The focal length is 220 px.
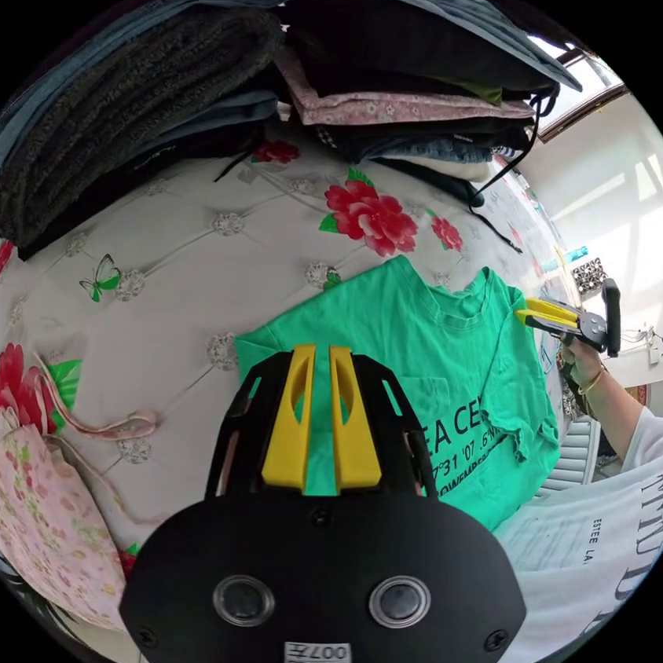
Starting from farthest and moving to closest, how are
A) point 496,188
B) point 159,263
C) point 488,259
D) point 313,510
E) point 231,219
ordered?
point 496,188 → point 488,259 → point 231,219 → point 159,263 → point 313,510

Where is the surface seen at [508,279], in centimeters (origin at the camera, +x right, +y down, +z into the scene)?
(42.3, -13.1, 42.3)

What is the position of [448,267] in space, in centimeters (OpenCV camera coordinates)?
(19.2, -10.7, 32.7)

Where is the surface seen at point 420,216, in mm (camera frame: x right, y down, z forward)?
(154, -201, 339)

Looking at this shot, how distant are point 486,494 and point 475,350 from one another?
23.1cm

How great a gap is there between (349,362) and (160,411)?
164 millimetres

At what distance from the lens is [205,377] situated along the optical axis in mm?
166

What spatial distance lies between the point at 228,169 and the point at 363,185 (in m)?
0.20

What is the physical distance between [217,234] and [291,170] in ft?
0.50

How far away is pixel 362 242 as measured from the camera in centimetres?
26.9

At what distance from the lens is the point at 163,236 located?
7.05 inches

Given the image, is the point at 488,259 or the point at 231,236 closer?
the point at 231,236

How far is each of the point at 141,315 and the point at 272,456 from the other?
7.36 inches

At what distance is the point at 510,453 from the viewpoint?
0.27 m

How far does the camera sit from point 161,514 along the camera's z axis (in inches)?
4.49

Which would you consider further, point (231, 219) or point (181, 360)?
point (231, 219)

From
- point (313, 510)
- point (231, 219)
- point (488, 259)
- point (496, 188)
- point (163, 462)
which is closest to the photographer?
point (313, 510)

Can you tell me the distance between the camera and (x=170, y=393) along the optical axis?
15.0 cm

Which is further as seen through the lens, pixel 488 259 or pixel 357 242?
pixel 488 259

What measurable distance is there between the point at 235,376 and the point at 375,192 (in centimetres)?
33.1

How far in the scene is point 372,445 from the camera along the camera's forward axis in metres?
0.07

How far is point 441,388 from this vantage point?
24.5 centimetres

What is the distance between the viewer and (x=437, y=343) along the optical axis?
10.24 inches
